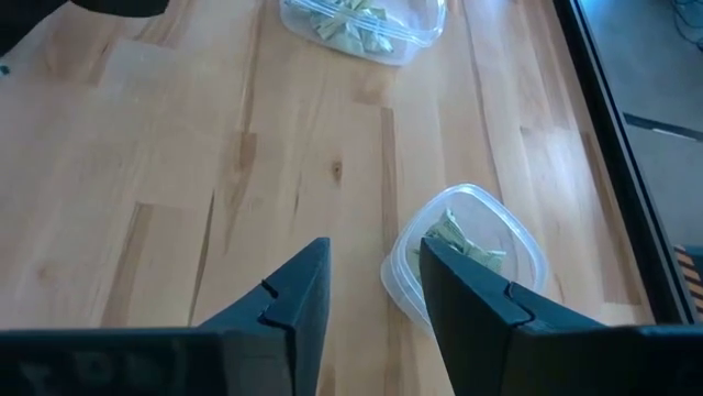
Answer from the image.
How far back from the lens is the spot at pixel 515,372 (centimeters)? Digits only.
6.1
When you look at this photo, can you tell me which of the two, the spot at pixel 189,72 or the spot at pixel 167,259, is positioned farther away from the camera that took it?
spot at pixel 189,72
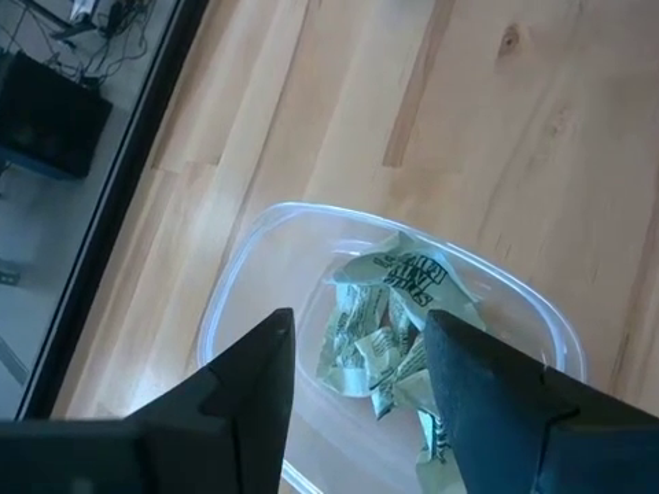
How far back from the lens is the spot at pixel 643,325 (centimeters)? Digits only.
14.8
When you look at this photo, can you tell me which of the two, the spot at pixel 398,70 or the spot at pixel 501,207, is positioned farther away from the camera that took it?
spot at pixel 398,70
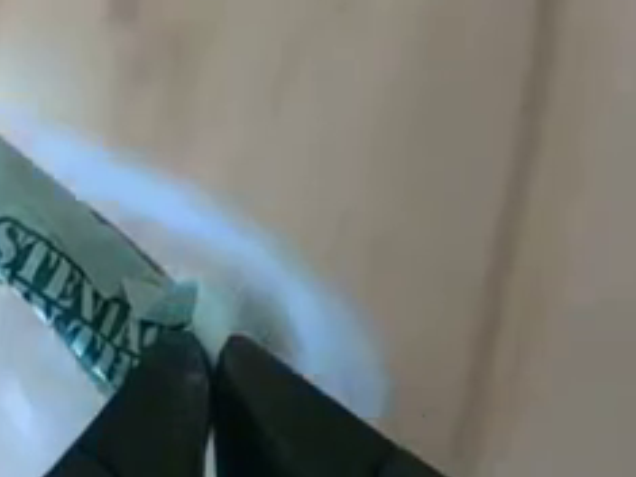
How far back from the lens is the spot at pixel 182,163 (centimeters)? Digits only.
21.8
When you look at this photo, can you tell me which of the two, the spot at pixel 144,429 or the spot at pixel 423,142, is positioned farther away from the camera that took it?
spot at pixel 423,142
